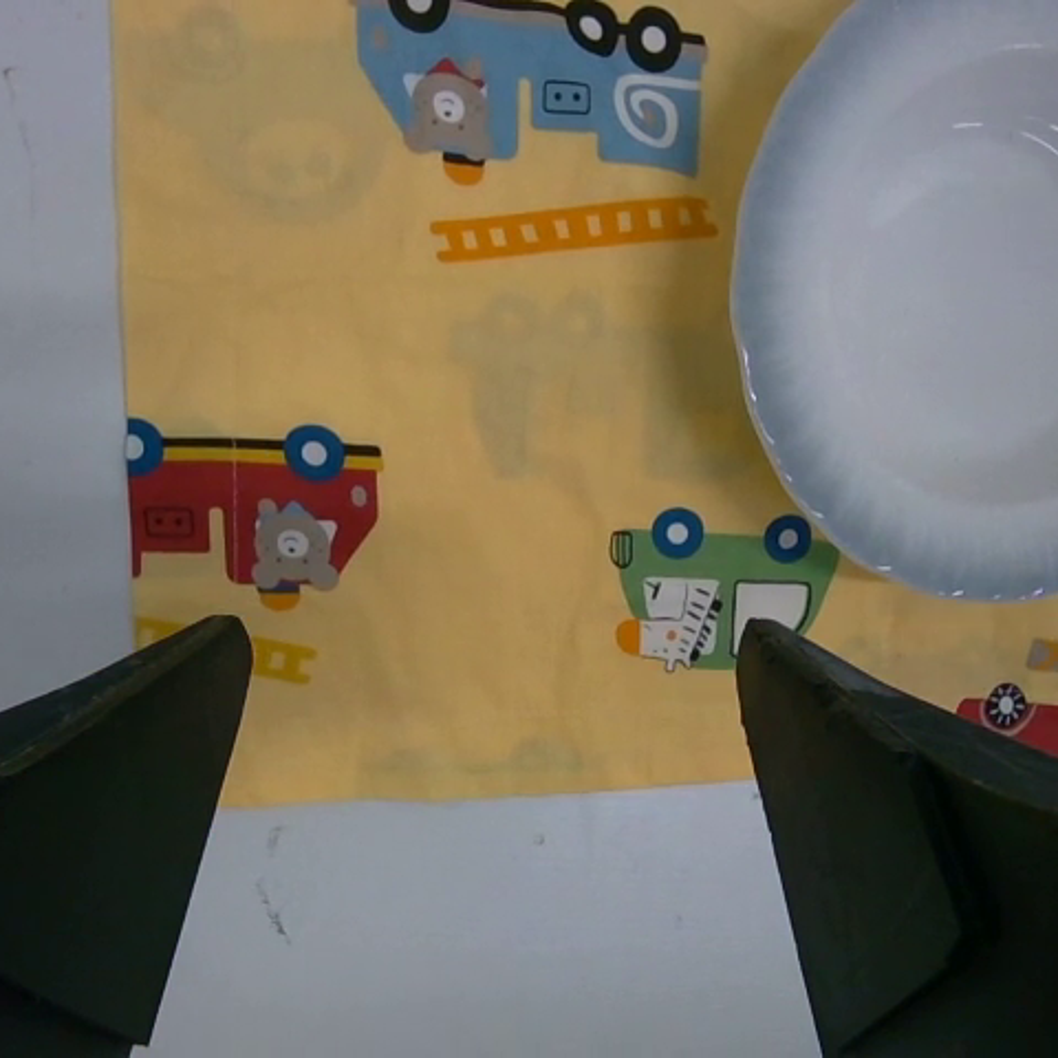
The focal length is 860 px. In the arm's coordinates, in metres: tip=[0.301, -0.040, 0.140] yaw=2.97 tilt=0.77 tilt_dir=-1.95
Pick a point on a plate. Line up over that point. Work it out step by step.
Plate: pixel (990, 309)
Going straight down, the gripper lands at: (424, 536)
Gap right in the image ≈ 0.196 m
Gap up in the image ≈ 0.075 m
Image right, in the arm's axes = (cos(yaw), sin(yaw)) = (cos(2.97), sin(2.97)) = (-0.985, 0.171)
Image up, in the arm's axes = (-sin(yaw), cos(yaw)) = (-0.171, -0.985)
Move = gap right × image right + gap up × image up = 0.196 × (-0.985, 0.171) + 0.075 × (-0.171, -0.985) = (-0.206, -0.040) m
Goal = tip + move = (0.301, -0.040) + (-0.206, -0.040) = (0.095, -0.080) m
Length of the move = √((-0.206)² + (-0.040)²) = 0.210 m
Lined up before the move (within 0.02 m)? 0.210 ≥ 0.02, so no
